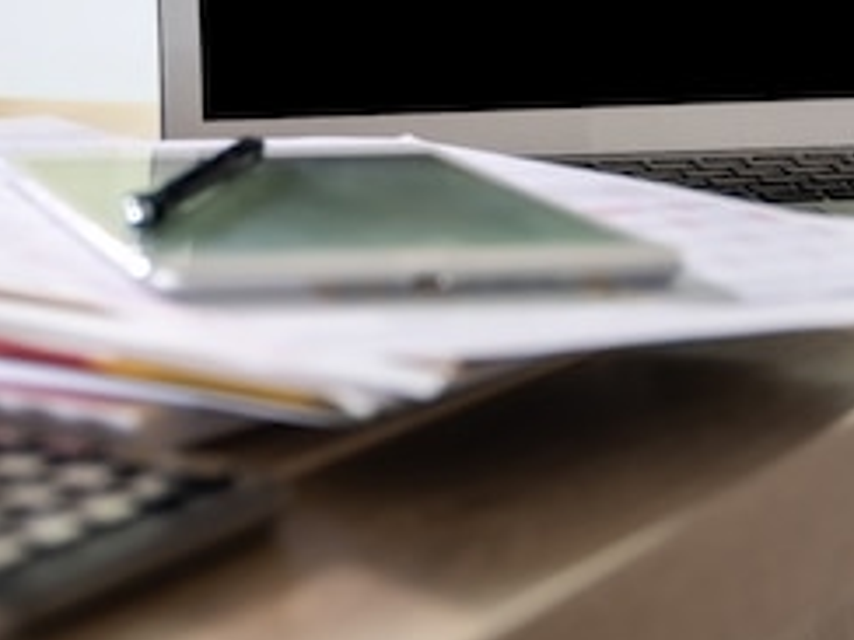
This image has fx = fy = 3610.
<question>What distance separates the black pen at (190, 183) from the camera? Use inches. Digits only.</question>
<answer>40.5</answer>
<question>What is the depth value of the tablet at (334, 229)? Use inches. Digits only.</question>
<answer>38.1</answer>
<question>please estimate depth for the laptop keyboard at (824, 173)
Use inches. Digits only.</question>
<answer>53.1</answer>
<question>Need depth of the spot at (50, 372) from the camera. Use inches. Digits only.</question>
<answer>37.8</answer>
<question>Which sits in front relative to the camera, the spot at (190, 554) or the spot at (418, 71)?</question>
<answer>spot at (190, 554)</answer>
